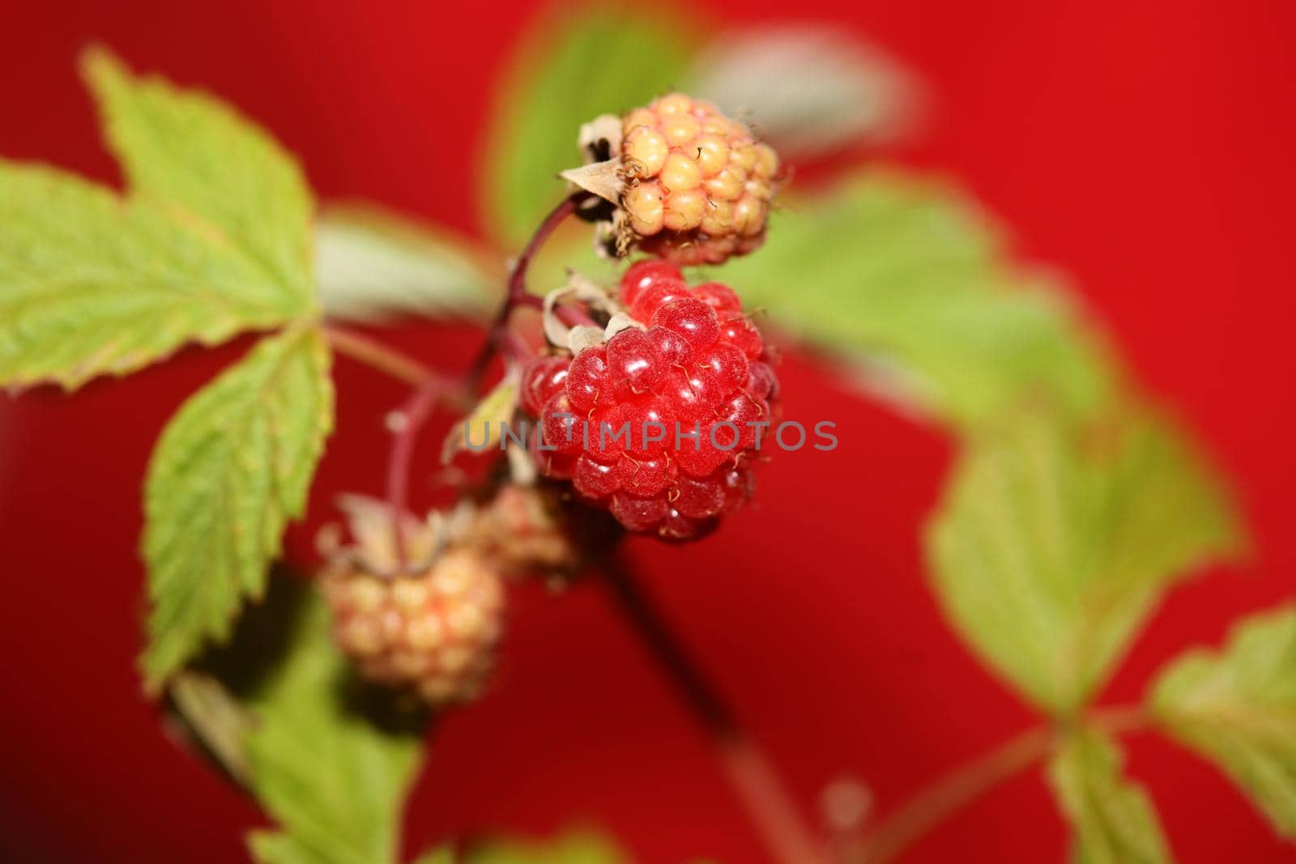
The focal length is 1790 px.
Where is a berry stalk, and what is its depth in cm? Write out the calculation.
Position in the image: (518, 285)
Edges: (470, 384), (576, 192)
Apparent span = √((576 - 470)² + (384 - 192)²) = 219 px
Physical span ≈ 1.3 cm
Depth = focal length · physical span / apparent span = 1790 · 1.3 / 219 = 10.6 cm
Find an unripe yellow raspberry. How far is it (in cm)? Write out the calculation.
Position in the image: (415, 609)
Edges: (343, 546), (485, 679)
Apparent span = √((485 - 343)² + (679 - 546)²) = 195 px
Physical span ≈ 1.3 cm
Depth = focal length · physical span / apparent span = 1790 · 1.3 / 195 = 11.9 cm
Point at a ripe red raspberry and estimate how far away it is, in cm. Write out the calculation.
Position in the image: (660, 407)
Edges: (611, 511), (719, 285)
Apparent span = √((719 - 611)² + (511 - 285)²) = 250 px
Physical span ≈ 1.4 cm
Depth = focal length · physical span / apparent span = 1790 · 1.4 / 250 = 10.0 cm
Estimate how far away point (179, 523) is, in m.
0.113
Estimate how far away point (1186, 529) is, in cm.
14.9
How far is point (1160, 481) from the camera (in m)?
0.151
